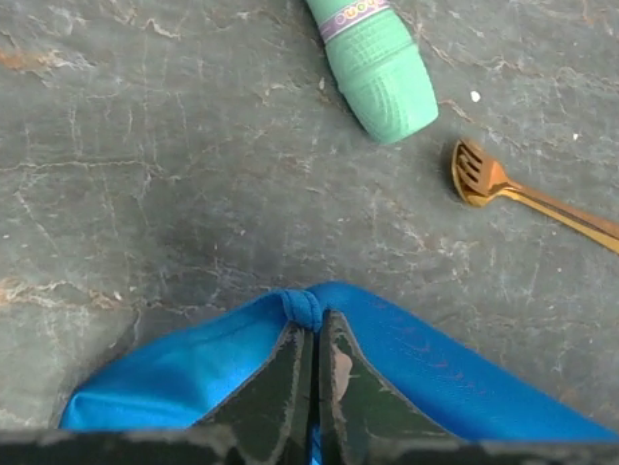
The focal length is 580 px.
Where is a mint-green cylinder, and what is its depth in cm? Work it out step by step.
Location: (379, 71)
Edges: (325, 40), (394, 11)
Span in the image = sqrt((394 - 325)**2 + (40 - 11)**2) = 75 px
Physical span ~ 3.6 cm
Distance = focal length * physical span / span in the image = 580 * 3.6 / 75 = 27.8 cm
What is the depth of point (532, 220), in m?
0.391
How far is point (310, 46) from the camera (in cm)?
30.8
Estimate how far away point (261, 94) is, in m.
0.295
